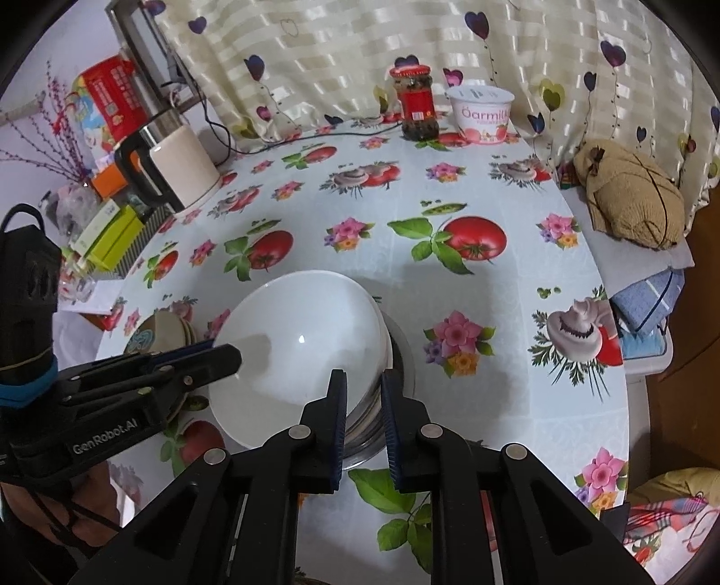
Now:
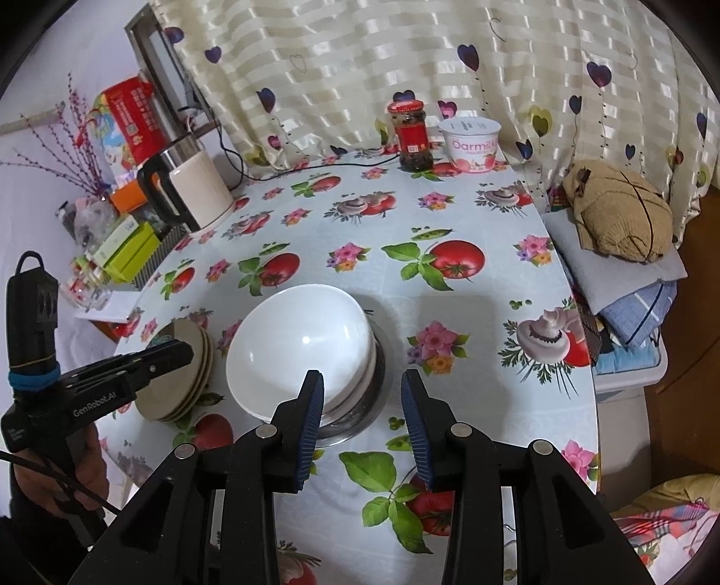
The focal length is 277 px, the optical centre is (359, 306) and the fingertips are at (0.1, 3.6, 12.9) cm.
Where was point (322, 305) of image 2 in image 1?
[326, 295]
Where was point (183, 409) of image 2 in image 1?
[170, 415]
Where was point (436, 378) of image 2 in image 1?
[460, 380]
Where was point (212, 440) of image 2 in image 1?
[201, 450]
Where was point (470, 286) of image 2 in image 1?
[492, 270]
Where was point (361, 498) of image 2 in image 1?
[375, 519]
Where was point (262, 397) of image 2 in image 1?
[246, 403]
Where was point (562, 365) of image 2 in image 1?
[594, 364]
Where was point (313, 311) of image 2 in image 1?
[315, 302]
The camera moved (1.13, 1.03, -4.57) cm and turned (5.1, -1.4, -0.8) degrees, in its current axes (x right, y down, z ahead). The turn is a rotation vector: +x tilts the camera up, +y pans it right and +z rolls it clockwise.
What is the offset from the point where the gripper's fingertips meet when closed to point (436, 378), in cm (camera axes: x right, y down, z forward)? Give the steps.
Same point in image 1: (460, 380)
Lens distortion: too large to triangulate
Depth ~ 23.2 cm
Right of the camera ~ 6.8 cm
Down from the camera ~ 6.4 cm
Offset = (right, down, depth) - fingertips = (6.8, 6.4, 23.2) - (0.1, 3.6, 12.9) = (6.7, 2.8, 10.3) cm
Between the fingers? no
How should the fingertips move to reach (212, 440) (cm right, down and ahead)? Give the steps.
Same point in image 1: (201, 450)
Lens distortion: too large to triangulate
Depth ~ 24.7 cm
Right of the camera ~ -16.2 cm
Down from the camera ~ 14.7 cm
Offset = (right, down, depth) - fingertips = (-16.2, 14.7, 24.7) - (0.1, 3.6, 12.9) = (-16.3, 11.1, 11.8) cm
Between the fingers? no
